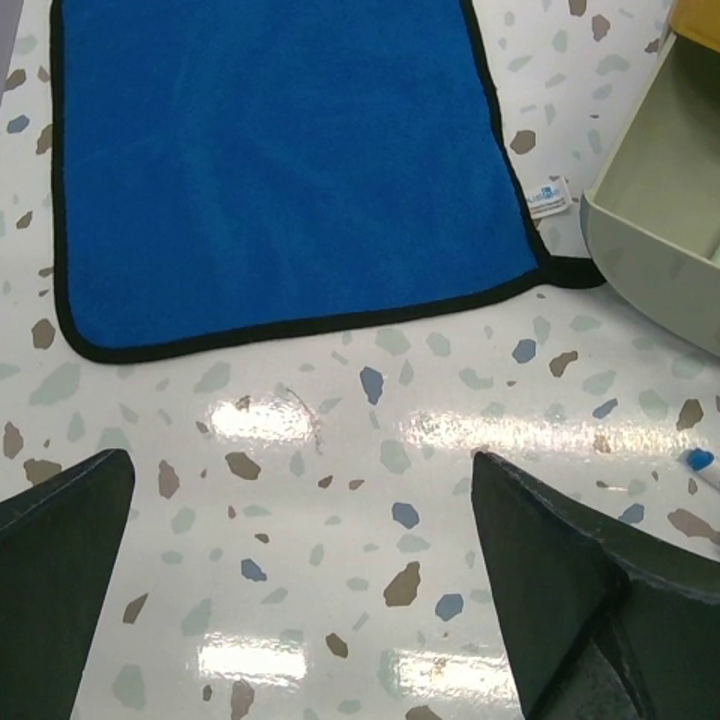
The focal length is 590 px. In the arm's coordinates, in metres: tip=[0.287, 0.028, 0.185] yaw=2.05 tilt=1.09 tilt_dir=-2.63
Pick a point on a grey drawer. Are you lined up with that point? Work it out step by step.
Grey drawer: at (683, 308)
Where the gripper would land if it went straight down: (333, 489)
Error right in the image ≈ 0.175 m
Error up in the image ≈ 0.085 m
Image right, in the arm's axes = (cos(yaw), sin(yaw)) = (cos(2.05), sin(2.05)) = (-0.461, 0.887)
Image up, in the arm's axes = (-sin(yaw), cos(yaw)) = (-0.887, -0.461)
Move = error right * image right + error up * image up = 0.175 * (-0.461, 0.887) + 0.085 * (-0.887, -0.461) = (-0.156, 0.116) m
Target = tip + move = (0.287, 0.028) + (-0.156, 0.116) = (0.131, 0.144) m
Length of the move = sqrt((-0.156)^2 + 0.116^2) = 0.194 m
Lined up (within 0.02 m)? 0.194 >= 0.02, so no
